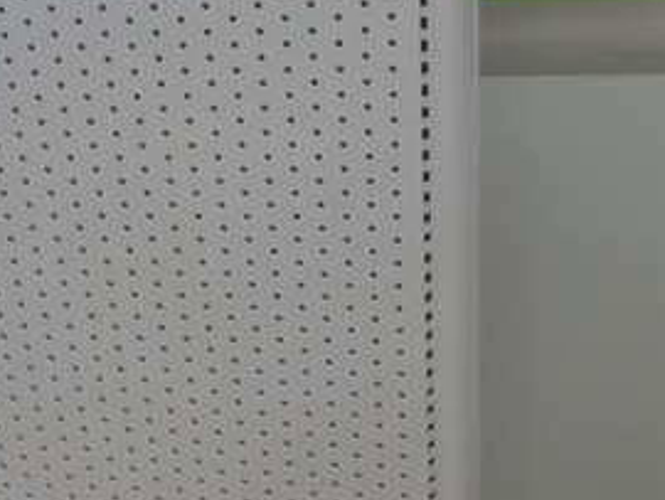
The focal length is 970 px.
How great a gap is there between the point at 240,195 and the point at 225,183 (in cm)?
1.3

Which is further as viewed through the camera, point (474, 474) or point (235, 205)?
point (474, 474)

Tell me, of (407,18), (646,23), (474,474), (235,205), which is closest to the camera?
(407,18)

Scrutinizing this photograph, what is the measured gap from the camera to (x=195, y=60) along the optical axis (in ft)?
2.144

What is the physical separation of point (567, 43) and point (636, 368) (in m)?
0.405

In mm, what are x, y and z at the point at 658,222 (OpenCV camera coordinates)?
(389, -33, 1128)

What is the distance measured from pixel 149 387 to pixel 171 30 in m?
0.252

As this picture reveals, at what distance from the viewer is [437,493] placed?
27.59 inches

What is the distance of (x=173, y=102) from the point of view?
66.3 centimetres

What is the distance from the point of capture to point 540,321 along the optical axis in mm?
1186

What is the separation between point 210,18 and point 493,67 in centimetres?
54.9

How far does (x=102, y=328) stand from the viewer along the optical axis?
2.344 feet

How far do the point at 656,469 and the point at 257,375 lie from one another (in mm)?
715

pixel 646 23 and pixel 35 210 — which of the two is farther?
pixel 646 23

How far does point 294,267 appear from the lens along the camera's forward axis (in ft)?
2.216

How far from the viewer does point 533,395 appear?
121.2 cm

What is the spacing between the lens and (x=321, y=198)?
660 millimetres

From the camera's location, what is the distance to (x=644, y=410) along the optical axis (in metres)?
1.187

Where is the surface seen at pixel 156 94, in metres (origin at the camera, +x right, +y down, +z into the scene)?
(-0.113, -0.100, 0.664)

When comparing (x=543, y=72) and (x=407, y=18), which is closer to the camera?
(x=407, y=18)

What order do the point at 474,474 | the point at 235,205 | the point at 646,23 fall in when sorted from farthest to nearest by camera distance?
the point at 646,23 → the point at 474,474 → the point at 235,205

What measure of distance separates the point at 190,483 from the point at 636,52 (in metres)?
0.699

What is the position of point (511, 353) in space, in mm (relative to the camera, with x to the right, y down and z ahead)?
(226, 131, 1203)
